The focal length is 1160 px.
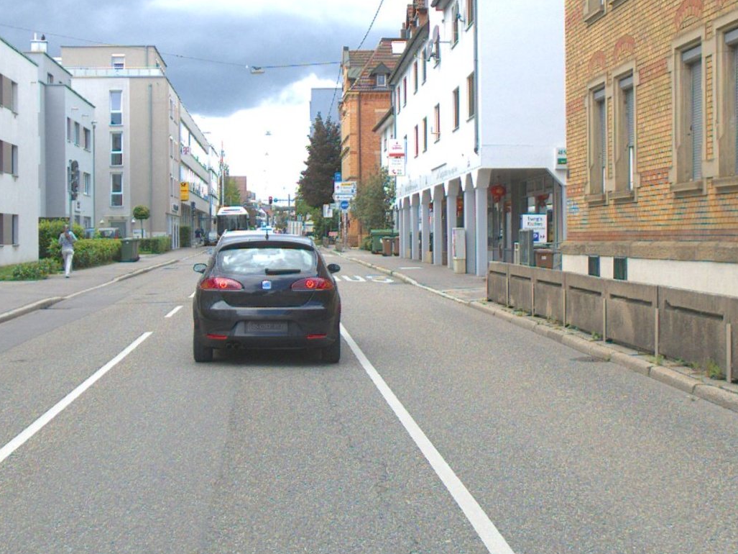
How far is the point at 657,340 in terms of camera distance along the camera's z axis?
13775 mm

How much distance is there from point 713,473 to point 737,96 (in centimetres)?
955

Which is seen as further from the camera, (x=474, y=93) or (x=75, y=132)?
(x=75, y=132)

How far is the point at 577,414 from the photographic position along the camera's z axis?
1000cm

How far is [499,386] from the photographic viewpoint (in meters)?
11.8

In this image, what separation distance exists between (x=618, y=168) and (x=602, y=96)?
180 cm

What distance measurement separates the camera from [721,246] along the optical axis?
52.7 ft

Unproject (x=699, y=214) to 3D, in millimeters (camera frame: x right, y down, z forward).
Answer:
(4790, -867, 17137)

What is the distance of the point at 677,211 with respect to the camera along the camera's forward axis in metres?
18.0

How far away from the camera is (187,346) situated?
15.4m

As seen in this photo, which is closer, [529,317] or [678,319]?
[678,319]

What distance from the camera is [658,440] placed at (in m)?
8.92

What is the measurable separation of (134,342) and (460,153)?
2421 cm

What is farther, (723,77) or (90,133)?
(90,133)

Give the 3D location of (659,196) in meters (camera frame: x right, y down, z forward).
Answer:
(4.62, -1.23, 18.74)

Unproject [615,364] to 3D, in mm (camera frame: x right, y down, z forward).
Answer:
(2881, 971, 13829)

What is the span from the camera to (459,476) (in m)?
7.36

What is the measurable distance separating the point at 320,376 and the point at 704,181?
731 centimetres

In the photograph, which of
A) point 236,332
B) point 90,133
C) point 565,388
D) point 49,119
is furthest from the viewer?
point 90,133

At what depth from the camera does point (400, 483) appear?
282 inches

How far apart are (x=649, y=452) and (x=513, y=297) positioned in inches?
529

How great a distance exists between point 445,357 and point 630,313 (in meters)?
2.40

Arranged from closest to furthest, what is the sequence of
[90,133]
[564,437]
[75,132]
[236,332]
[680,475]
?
[680,475]
[564,437]
[236,332]
[75,132]
[90,133]
